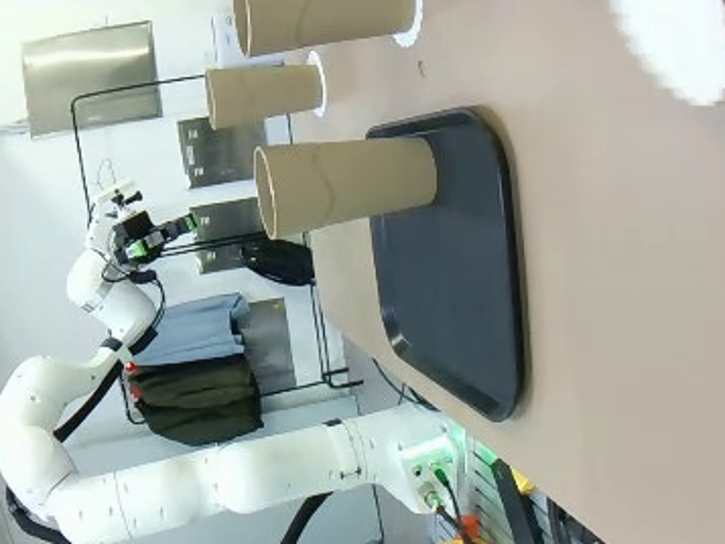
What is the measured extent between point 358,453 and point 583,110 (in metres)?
0.771

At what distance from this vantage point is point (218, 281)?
441.7 centimetres

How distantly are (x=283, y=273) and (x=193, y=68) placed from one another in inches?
51.91

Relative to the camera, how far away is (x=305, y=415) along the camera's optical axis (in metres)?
4.654

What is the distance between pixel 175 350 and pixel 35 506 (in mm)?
3202

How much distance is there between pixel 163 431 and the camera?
4.075 m

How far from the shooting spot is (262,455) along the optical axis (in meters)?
1.049

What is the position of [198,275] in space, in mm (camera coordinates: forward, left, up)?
(4356, 985, -8)

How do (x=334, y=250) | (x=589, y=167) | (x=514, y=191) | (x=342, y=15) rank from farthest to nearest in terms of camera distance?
(x=334, y=250) → (x=342, y=15) → (x=514, y=191) → (x=589, y=167)

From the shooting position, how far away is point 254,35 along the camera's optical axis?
61.9cm

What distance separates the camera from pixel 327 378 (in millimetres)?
4688

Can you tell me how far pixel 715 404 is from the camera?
0.359 meters

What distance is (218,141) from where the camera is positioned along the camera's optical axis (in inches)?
165.87

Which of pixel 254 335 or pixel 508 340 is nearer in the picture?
pixel 508 340

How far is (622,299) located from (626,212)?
5.5 cm

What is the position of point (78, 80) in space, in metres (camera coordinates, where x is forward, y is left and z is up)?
(3.885, 1.585, 1.125)

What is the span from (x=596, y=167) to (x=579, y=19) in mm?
93

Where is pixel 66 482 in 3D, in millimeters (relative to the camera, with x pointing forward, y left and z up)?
(1043, 460, -318)

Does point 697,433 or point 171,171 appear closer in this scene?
point 697,433

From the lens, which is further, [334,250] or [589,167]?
[334,250]

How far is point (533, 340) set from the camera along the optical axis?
558 millimetres

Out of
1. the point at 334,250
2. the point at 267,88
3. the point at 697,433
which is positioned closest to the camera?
the point at 697,433

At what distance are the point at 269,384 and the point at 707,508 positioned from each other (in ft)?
14.198
